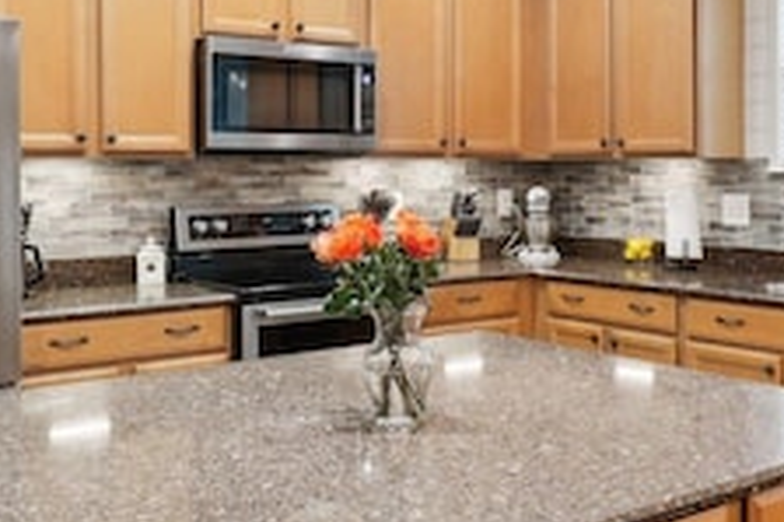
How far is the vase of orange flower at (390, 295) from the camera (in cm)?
183.4
